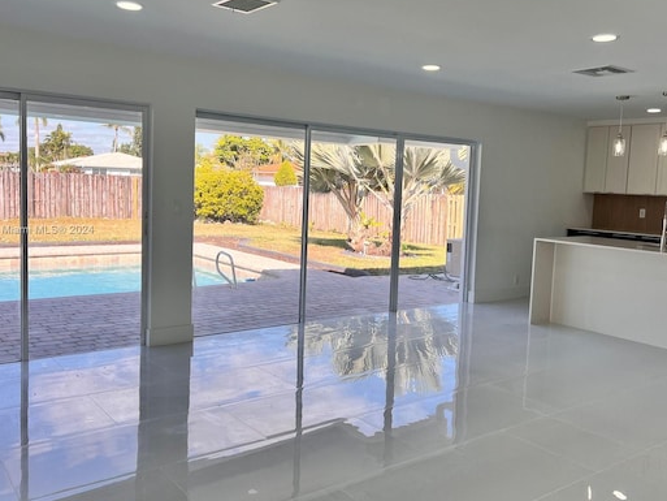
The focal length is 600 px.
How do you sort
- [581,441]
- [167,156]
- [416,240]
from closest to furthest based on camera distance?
[581,441] → [167,156] → [416,240]

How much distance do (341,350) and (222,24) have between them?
283 cm

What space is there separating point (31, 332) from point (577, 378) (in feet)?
14.5

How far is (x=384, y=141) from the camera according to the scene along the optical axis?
21.9 feet

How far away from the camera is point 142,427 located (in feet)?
11.6

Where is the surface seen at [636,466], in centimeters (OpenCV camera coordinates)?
(161, 114, 319)

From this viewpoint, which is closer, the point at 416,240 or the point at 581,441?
the point at 581,441

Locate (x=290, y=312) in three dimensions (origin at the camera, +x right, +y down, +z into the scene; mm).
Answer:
(-444, 645, 6260)

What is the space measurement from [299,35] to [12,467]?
3.12 m

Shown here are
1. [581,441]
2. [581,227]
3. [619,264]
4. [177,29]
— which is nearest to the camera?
[581,441]

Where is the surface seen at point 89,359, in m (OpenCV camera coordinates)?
(-1.92, 0.86, 4.78)

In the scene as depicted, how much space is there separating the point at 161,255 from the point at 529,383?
316 centimetres

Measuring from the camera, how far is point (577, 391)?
4.35 m

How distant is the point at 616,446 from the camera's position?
3.42m

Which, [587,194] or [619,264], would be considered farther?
[587,194]

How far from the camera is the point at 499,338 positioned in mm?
5788

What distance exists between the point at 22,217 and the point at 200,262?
155cm

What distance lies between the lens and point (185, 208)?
206 inches

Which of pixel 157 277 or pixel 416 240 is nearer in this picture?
pixel 157 277

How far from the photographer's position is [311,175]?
20.0 feet

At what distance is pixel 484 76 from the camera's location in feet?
17.8

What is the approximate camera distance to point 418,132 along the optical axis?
6.69m

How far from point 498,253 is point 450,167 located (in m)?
1.30
